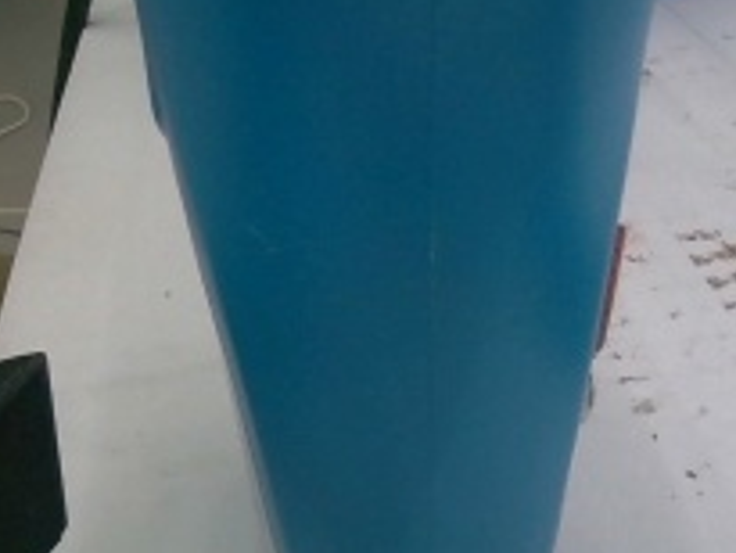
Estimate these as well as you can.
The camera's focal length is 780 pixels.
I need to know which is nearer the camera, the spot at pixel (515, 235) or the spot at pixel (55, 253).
The spot at pixel (515, 235)
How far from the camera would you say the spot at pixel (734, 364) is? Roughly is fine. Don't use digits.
Twenty-two centimetres
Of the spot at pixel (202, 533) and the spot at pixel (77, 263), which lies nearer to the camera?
The spot at pixel (202, 533)
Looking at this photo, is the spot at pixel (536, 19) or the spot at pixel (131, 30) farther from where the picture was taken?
The spot at pixel (131, 30)
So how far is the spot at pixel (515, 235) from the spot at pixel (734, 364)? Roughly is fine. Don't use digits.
Eighteen centimetres
